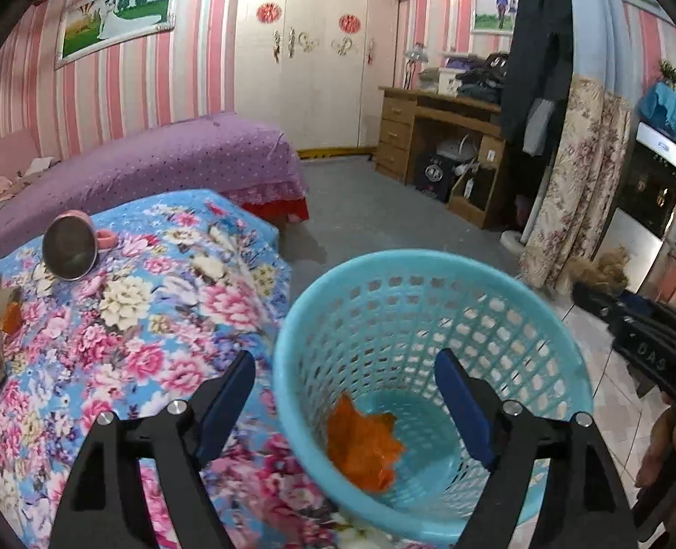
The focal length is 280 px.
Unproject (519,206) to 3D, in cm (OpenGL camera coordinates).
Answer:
(110.6, 41.7, -138.9)

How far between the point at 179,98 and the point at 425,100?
2.229 m

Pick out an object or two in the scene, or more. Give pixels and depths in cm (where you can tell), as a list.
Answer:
- crumpled orange wrapper (363,449)
- lattice wall (433,269): 27.1 cm

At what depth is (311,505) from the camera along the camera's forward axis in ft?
0.334

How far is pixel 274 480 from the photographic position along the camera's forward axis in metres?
0.110

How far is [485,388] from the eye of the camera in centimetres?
7.7

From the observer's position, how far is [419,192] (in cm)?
187.7

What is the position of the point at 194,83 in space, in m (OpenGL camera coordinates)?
(-1.401, 1.847, -1.936)

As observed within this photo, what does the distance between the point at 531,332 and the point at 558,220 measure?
91.3 cm

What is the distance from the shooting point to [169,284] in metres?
0.207

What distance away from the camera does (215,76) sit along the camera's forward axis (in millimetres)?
2003

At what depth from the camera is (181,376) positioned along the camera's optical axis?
148mm

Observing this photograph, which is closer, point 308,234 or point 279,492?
point 279,492

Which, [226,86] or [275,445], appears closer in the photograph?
[275,445]

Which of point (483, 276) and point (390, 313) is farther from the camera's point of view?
point (390, 313)

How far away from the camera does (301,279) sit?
40.77 inches

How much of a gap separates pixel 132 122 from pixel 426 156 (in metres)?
2.706

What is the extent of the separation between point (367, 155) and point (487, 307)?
2.697m
